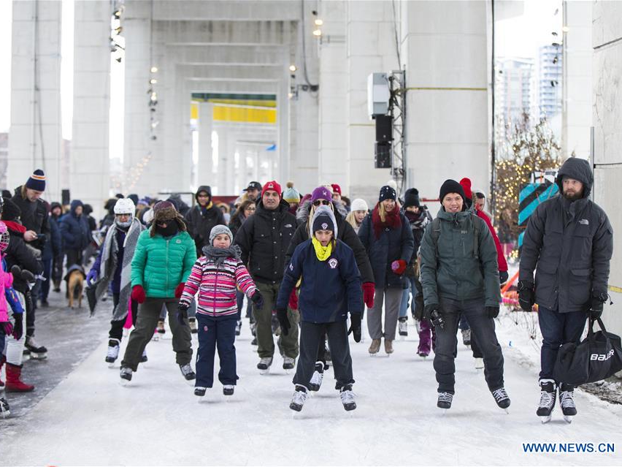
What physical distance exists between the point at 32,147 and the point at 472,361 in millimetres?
21154

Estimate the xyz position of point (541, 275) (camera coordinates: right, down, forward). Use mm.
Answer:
(1800, 331, 6748)

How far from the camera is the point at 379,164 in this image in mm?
19037

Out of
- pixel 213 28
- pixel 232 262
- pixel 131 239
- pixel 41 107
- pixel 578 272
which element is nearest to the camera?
pixel 578 272

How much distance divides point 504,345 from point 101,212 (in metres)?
22.1

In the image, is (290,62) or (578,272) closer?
(578,272)

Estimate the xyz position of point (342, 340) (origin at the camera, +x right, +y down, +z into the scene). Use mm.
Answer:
(260, 900, 7239)

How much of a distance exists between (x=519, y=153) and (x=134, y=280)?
51.7 ft

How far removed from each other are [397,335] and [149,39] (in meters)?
37.1

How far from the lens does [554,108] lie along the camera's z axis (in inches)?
1378

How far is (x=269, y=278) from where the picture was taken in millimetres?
8897

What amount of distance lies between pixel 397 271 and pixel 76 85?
23.4 meters

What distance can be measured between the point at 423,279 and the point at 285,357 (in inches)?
102

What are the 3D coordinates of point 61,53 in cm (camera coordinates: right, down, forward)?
(-785, -566, 2715)

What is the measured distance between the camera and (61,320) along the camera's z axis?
13440mm

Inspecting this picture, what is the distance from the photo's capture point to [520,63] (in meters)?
31.4

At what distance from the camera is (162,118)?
53688mm

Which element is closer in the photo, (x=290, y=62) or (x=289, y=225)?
(x=289, y=225)

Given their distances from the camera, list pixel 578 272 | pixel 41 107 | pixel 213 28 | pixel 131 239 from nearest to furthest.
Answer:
pixel 578 272
pixel 131 239
pixel 41 107
pixel 213 28

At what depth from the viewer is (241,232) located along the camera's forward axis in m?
8.95

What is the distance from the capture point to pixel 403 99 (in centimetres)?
1687

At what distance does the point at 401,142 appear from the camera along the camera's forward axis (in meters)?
17.4

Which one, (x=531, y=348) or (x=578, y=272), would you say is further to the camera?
(x=531, y=348)
